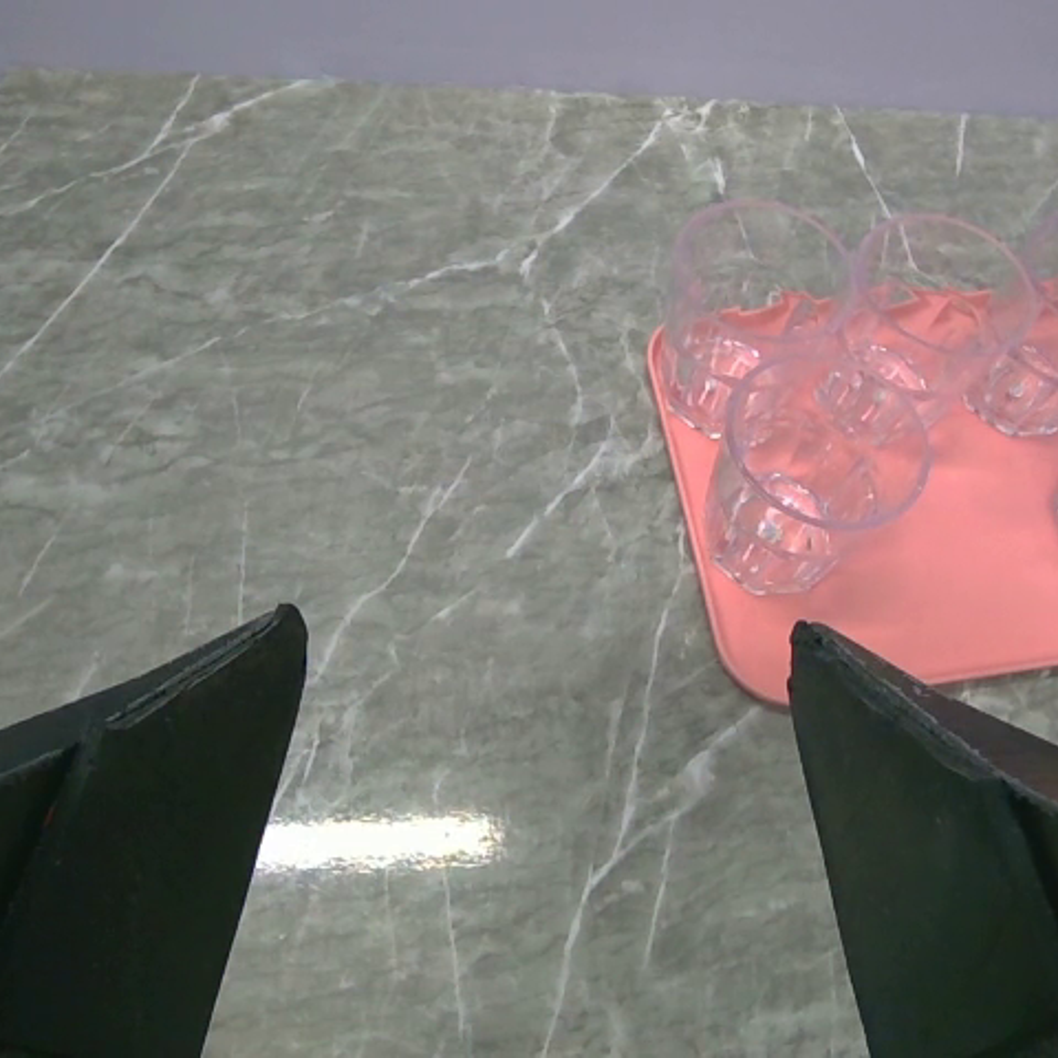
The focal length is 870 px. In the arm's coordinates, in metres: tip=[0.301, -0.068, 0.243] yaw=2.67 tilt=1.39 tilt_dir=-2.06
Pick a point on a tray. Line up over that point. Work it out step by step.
Tray: pixel (970, 589)
Going straight down, the gripper lands at: (505, 852)
Offset right in the image ≈ 0.220 m
Offset up in the image ≈ 0.128 m
Image right, in the arm's axes = (cos(yaw), sin(yaw)) = (cos(2.67), sin(2.67)) = (-0.891, 0.454)
Image up, in the arm's axes = (-sin(yaw), cos(yaw)) = (-0.454, -0.891)
Move = offset right × image right + offset up × image up = 0.220 × (-0.891, 0.454) + 0.128 × (-0.454, -0.891) = (-0.254, -0.014) m
New position = tip + move = (0.301, -0.068) + (-0.254, -0.014) = (0.047, -0.082) m
Length of the move = √((-0.254)² + (-0.014)²) = 0.254 m
Already lined up (within 0.02 m)? 0.254 ≥ 0.02, so no
